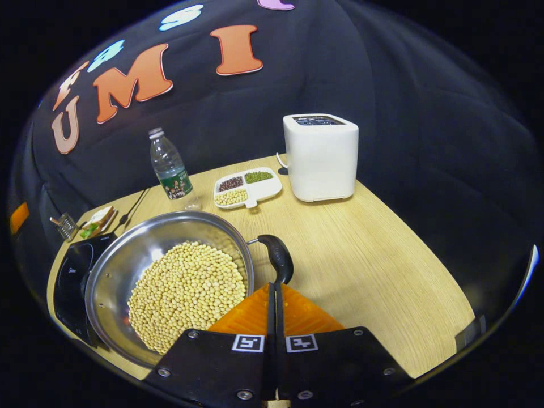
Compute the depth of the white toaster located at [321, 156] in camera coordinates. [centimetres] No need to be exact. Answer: The distance from the camera to the white toaster located at [321, 156] is 28 centimetres.
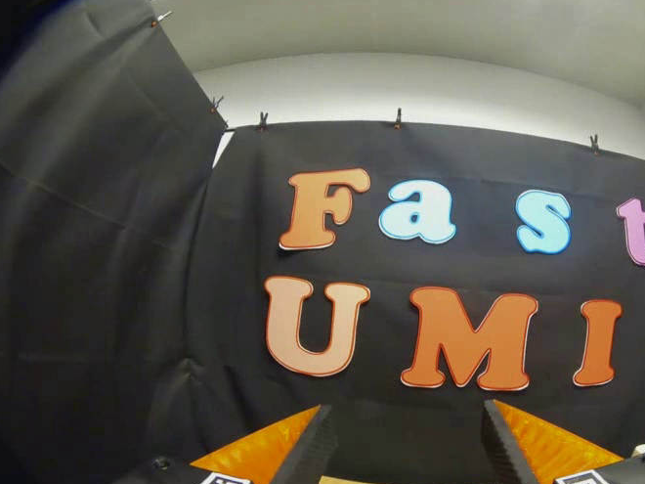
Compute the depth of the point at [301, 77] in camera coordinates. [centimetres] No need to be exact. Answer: The distance from the camera to the point at [301, 77] is 260 centimetres.
